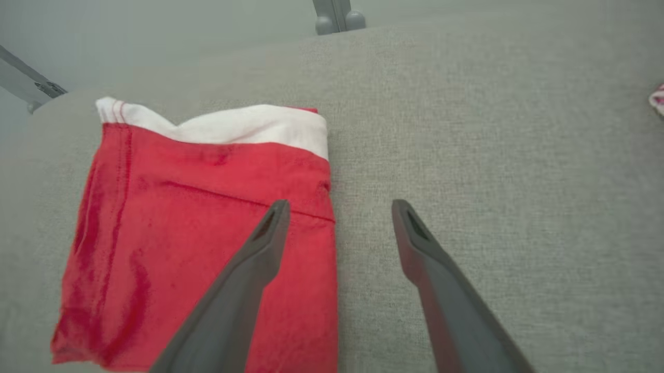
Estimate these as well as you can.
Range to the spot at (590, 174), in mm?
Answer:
151 millimeters
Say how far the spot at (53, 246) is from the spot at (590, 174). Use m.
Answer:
0.439 meters
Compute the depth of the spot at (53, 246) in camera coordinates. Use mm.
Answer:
234 millimeters
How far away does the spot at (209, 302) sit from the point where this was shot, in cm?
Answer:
6.3 centimeters
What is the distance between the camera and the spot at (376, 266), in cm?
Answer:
15.6 centimeters
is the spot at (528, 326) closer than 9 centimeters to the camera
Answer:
no
